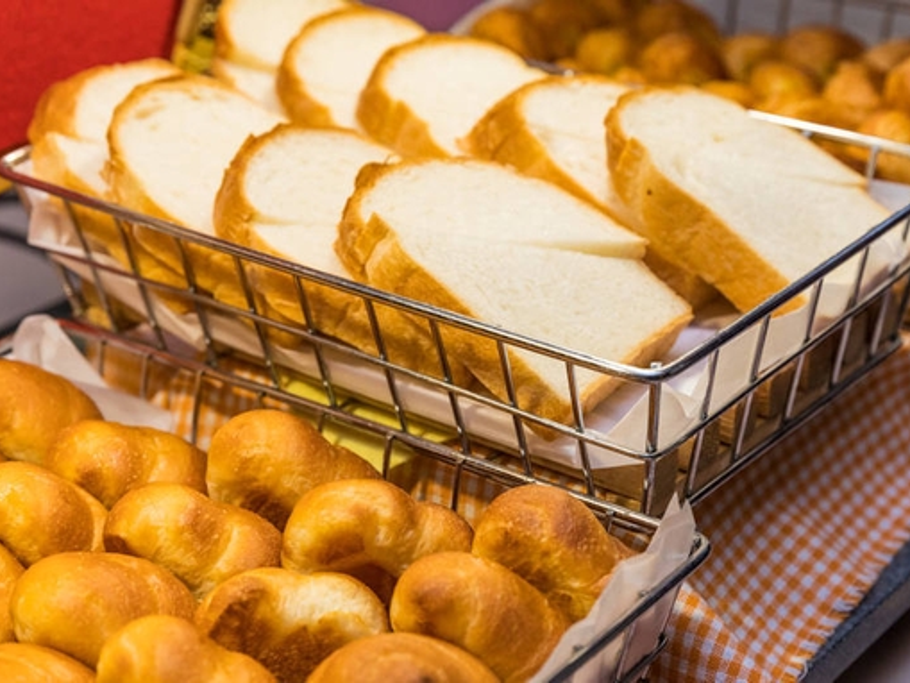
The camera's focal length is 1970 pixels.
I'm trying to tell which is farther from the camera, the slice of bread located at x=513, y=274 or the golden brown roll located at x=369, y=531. the slice of bread
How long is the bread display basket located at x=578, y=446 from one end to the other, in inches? 14.3 in
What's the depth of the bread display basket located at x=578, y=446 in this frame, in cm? 83.9 cm
